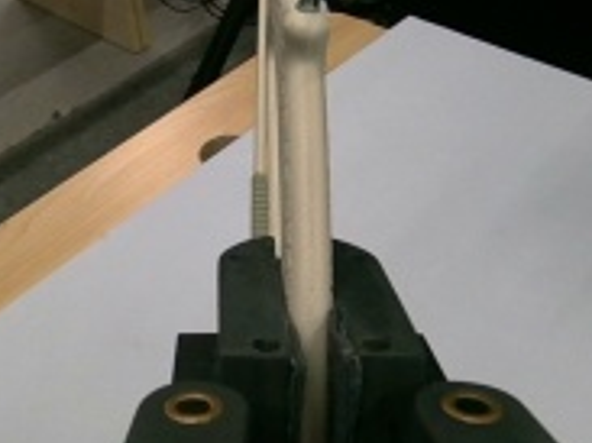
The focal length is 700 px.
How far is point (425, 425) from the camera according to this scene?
0.072m

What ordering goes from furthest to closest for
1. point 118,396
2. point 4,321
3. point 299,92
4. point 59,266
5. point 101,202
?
point 101,202 → point 59,266 → point 4,321 → point 118,396 → point 299,92

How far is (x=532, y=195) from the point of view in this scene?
534 mm

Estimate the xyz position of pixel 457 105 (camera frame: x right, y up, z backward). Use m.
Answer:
(0.133, 0.097, -0.613)

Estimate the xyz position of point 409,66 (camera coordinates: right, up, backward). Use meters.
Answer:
(0.099, 0.140, -0.656)

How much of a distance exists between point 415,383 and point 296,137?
3.4cm

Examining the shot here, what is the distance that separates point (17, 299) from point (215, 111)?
26.6 centimetres

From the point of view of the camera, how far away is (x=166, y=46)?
1837mm

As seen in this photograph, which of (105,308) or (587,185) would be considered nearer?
(105,308)

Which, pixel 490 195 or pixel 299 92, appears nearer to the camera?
pixel 299 92

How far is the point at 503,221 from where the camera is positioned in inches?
20.27

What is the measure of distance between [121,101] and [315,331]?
167.3 centimetres

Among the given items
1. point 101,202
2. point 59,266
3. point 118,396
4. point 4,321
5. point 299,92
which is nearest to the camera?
point 299,92

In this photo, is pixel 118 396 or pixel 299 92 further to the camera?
pixel 118 396

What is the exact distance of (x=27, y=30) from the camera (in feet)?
6.323

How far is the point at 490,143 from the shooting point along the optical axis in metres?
0.576

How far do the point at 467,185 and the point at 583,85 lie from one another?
0.549 ft

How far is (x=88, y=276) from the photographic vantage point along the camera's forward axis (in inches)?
19.05

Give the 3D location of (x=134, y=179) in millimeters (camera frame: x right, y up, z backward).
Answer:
(-138, 36, -586)

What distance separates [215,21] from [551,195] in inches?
60.50

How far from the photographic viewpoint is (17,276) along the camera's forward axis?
0.511 metres

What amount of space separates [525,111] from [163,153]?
0.999 ft

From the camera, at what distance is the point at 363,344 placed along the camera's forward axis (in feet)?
0.272
